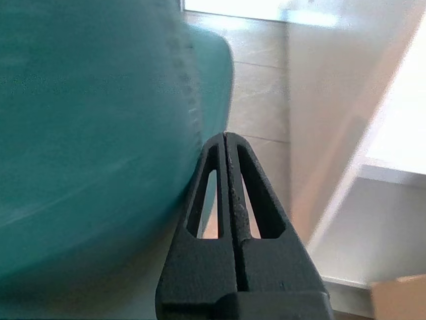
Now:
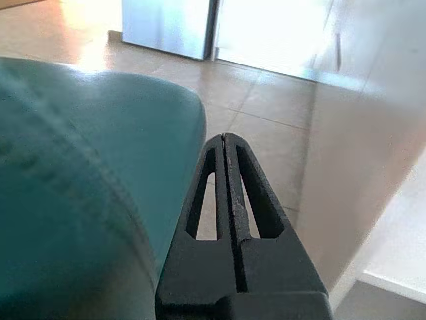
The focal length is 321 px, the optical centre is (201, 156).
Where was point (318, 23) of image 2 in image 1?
out of view
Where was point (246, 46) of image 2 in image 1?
out of view
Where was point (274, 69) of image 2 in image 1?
[243, 13]
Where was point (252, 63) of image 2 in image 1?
[221, 10]
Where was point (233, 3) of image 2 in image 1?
out of view
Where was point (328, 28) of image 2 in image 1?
out of view
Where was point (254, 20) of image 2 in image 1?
out of view
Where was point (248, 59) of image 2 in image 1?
[217, 6]
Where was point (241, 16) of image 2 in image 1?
out of view
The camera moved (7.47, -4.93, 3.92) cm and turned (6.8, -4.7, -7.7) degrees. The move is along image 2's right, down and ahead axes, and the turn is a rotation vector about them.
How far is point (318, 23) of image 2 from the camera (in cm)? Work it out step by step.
Match in image 1: out of view, so can't triangulate
Depth by eye ≈ 182.3 cm
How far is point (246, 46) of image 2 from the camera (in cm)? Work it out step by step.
Match in image 1: out of view, so can't triangulate
Depth by eye ≈ 203.7 cm
